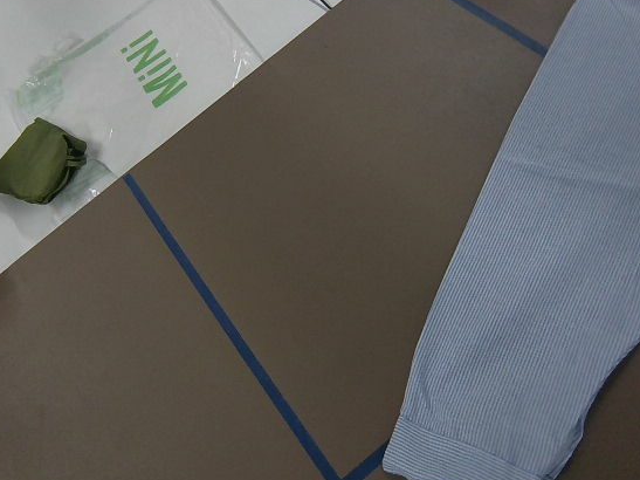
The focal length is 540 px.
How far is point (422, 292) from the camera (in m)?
0.466
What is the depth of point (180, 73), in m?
0.807
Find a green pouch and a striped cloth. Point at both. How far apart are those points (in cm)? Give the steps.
Green pouch: pixel (39, 164), depth ≈ 76.0 cm
Striped cloth: pixel (551, 290), depth ≈ 43.3 cm
Offset across the image ≈ 57.6 cm
Depth offset = 76.0 - 43.3 = 32.7 cm
Distance = sqrt(offset across the image^2 + depth offset^2) = sqrt(57.6^2 + 32.7^2) = 66.2 cm
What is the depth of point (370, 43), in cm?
59.4
